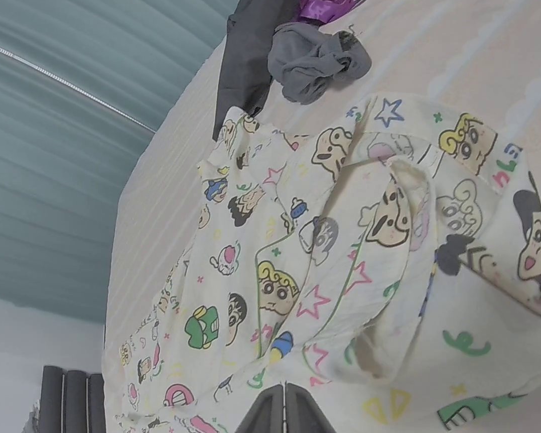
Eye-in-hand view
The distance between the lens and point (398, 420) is 0.09 metres.
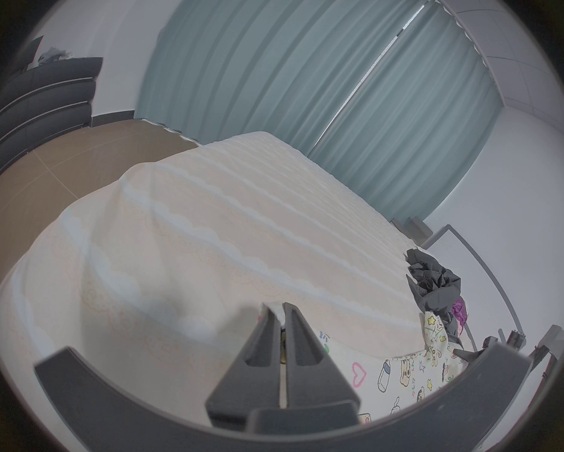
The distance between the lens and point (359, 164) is 1.18 metres.
